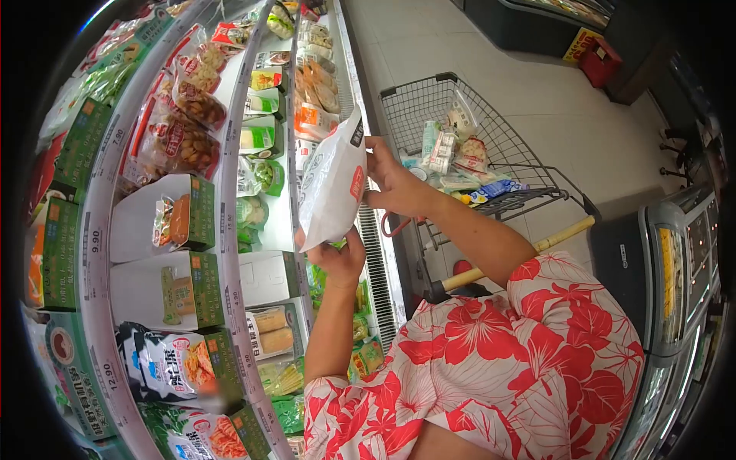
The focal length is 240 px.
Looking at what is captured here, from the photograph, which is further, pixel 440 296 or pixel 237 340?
pixel 440 296

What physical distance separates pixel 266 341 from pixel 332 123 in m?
0.963

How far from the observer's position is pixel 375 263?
1.018 m

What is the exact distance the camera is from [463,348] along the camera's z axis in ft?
0.807

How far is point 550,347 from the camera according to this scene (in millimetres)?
159

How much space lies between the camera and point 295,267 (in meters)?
0.651

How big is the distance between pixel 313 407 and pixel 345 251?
25.5 cm

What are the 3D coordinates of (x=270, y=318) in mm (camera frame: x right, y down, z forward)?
(-276, 203, 555)

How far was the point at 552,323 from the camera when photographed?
0.590ft

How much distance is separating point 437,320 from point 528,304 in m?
0.193

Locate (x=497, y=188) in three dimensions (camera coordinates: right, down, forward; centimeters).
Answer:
(42.1, -18.4, 73.2)

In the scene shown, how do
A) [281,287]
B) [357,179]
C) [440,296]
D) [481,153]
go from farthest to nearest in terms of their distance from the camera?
1. [481,153]
2. [281,287]
3. [440,296]
4. [357,179]

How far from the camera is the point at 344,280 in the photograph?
352 millimetres

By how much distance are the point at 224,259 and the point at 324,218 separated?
0.280 m

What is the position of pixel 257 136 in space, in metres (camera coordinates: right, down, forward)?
(-0.395, -0.349, 0.662)

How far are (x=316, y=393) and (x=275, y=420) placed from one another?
165mm

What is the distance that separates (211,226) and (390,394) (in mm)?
413

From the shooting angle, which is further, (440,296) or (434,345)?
(440,296)

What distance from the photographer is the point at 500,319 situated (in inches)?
9.61

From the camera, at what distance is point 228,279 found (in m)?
0.367

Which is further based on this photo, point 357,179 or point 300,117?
point 300,117

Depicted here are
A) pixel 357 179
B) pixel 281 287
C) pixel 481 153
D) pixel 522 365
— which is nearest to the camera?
pixel 522 365

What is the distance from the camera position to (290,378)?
1.981ft
